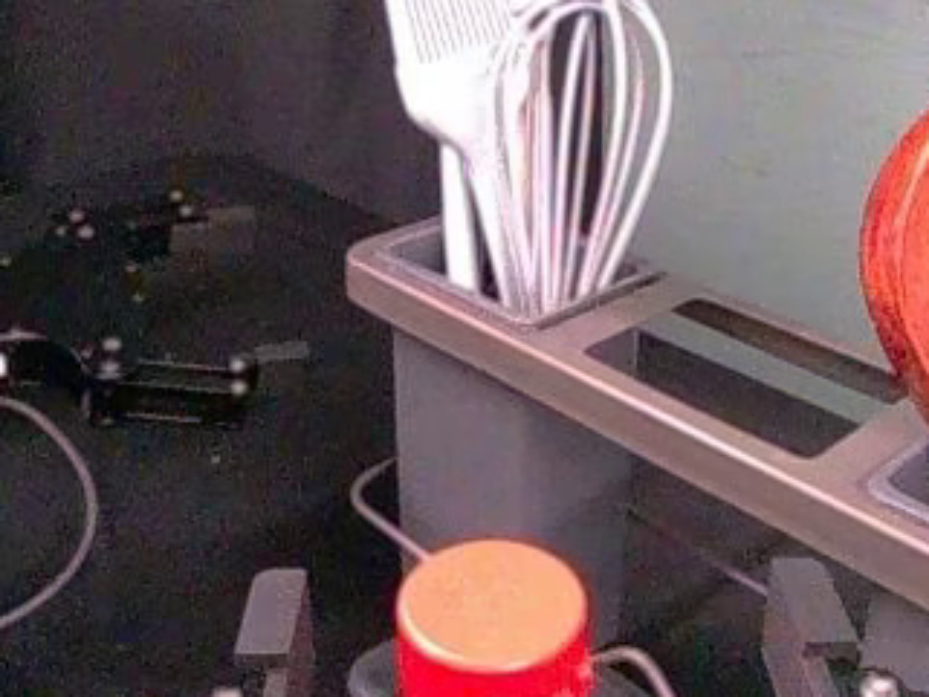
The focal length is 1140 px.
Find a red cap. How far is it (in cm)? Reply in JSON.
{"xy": [493, 611], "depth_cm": 17.0}
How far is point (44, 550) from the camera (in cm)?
43.2
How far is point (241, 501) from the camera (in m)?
0.468
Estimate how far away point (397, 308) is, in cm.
30.4
